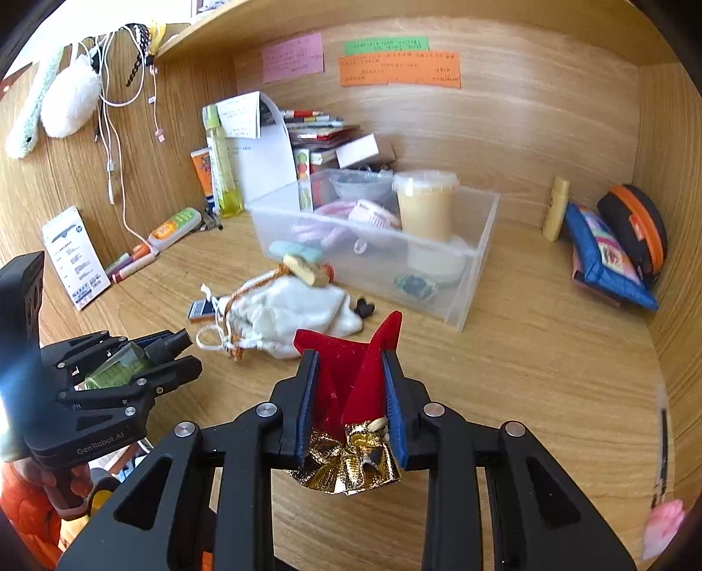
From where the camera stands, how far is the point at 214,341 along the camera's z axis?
224 mm

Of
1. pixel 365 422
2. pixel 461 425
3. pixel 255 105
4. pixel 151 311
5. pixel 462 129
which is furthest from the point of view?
pixel 462 129

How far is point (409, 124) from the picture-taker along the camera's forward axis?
378 mm

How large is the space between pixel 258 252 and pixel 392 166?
0.273 metres

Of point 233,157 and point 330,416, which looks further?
point 233,157

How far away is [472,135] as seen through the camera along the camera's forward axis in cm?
34.2

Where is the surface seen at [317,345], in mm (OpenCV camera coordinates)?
(-13, 25, 125)

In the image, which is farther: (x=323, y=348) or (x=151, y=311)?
(x=151, y=311)

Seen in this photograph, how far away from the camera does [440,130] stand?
1.184ft

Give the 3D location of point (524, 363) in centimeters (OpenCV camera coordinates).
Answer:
(14.5, 5.8, 18.1)

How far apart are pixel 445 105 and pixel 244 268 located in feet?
1.261

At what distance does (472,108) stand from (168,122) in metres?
0.528

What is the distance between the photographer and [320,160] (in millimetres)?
381

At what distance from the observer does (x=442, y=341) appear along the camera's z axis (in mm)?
211

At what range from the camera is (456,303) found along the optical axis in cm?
20.5

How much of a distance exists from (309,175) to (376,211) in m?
0.146

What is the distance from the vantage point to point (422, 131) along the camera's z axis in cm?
37.7

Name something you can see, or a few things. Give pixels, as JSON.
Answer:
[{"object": "red pouch", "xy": [351, 374]}]
